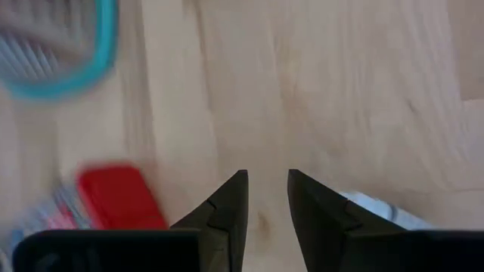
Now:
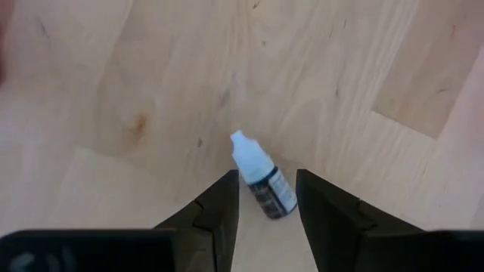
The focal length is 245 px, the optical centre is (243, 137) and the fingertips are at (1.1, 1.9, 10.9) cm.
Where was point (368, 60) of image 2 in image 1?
[423, 62]
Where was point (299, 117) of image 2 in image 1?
[388, 150]
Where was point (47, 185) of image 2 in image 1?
out of view
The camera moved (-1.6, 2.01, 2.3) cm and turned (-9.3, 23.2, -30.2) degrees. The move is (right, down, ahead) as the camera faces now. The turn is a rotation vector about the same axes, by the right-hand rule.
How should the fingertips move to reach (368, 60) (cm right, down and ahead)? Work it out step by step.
Same point in image 1: (423, 62)
Lens distortion: small
With the camera's turn undone = (423, 62) rotated by (9.3, -23.2, 30.2) degrees = (326, 100)
Parallax in x = 326 - 368 = -42 px
Pixels from centre = 326 - 243 = 83 px
Depth = (focal length · move right - pixels from centre · move ahead) / parallax = (245 · (-1.6) - 83 · 2.3) / (-42) = (-392 - 190.9) / (-42) = -582.9 / (-42) = 13.9 cm
Right of the camera = (x - centre x) · depth / focal length = (368 - 243) · 13.9 / 245 = 7.1 cm
Down from the camera = (y - centre y) · depth / focal length = (60 - 137) · 13.9 / 245 = -4.4 cm
From the fingertips = (right, down, depth) - fingertips = (7.1, -4.4, 13.9) - (1.1, 1.9, 10.9) = (6.0, -6.3, 3.0) cm
Would closing now pinch that exact spot? no
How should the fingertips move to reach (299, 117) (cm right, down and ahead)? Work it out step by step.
Same point in image 1: (388, 150)
Lens distortion: small
With the camera's turn undone = (388, 150) rotated by (9.3, -23.2, 30.2) degrees = (265, 150)
Parallax in x = 265 - 299 = -34 px
Pixels from centre = 265 - 243 = 22 px
Depth = (focal length · move right - pixels from centre · move ahead) / parallax = (245 · (-1.6) - 22 · 2.3) / (-34) = (-392 - 50.6) / (-34) = -442.6 / (-34) = 13.0 cm
Right of the camera = (x - centre x) · depth / focal length = (299 - 243) · 13.0 / 245 = 3.0 cm
Down from the camera = (y - centre y) · depth / focal length = (117 - 137) · 13.0 / 245 = -1.1 cm
From the fingertips = (right, down, depth) - fingertips = (3.0, -1.1, 13.0) - (1.1, 1.9, 10.9) = (1.9, -3.0, 2.1) cm
Would closing now pinch that exact spot? no
